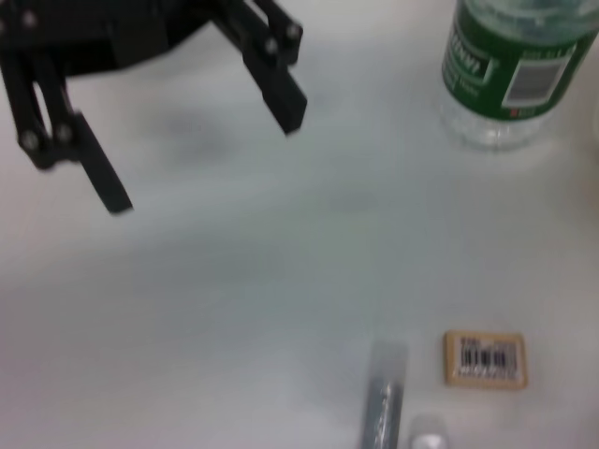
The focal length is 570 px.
Before I go further, how long is the eraser located at (x=483, y=359)? [inches] Digits only.
1.3

Would the eraser located at (x=483, y=359) go between two walls 0.4 inches apart? True or false?
false

